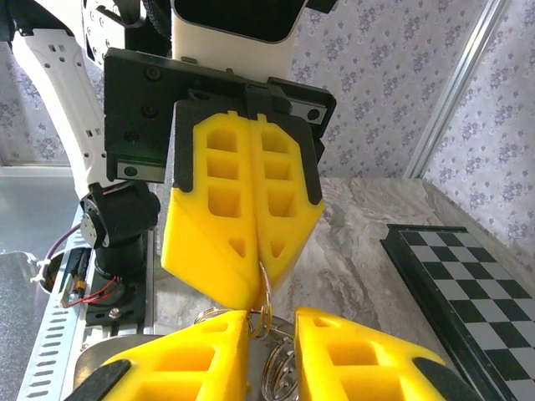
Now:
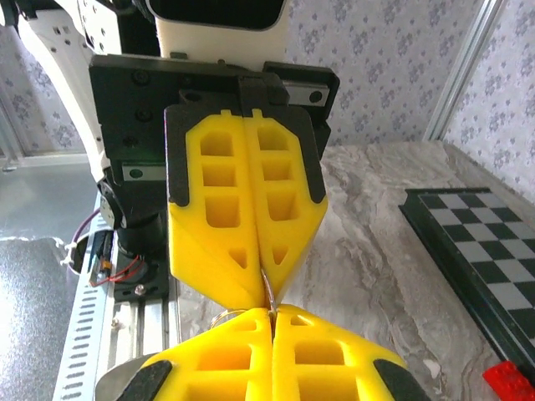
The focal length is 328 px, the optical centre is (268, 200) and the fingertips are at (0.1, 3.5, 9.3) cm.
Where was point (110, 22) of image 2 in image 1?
[117, 35]
